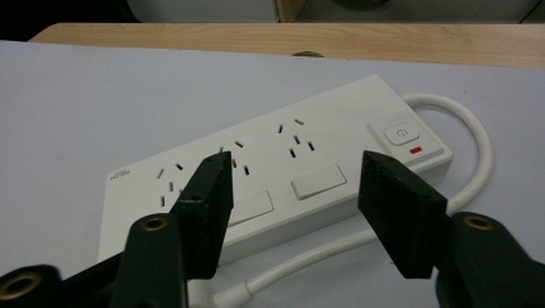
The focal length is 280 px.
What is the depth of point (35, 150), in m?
0.278
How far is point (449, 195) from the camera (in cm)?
16.6
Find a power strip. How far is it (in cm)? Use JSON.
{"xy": [297, 146], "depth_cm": 18.0}
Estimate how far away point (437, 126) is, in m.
0.197
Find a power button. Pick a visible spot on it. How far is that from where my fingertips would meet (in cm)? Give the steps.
Where the fingertips would meet: pixel (293, 175), depth ~ 11.2 cm
Power button: pixel (404, 132), depth ~ 16.6 cm
Ahead = object depth - fingertip depth = 16.6 - 11.2 = 5.4 cm
Right of the fingertips ~ 7.1 cm
Down from the fingertips ~ -2.1 cm
Total distance = sqrt(ahead**2 + right**2 + down**2) = sqrt(5.4**2 + 7.1**2 + (-2.1)**2) = 9.2 cm
